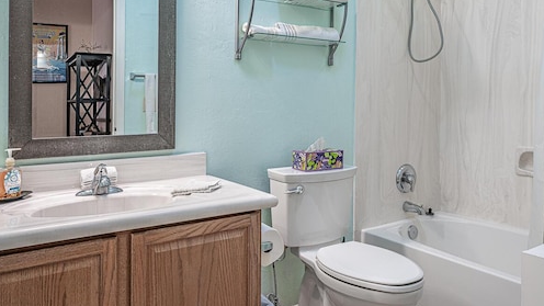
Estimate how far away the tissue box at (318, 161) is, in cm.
204.3
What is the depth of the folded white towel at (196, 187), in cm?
155.6
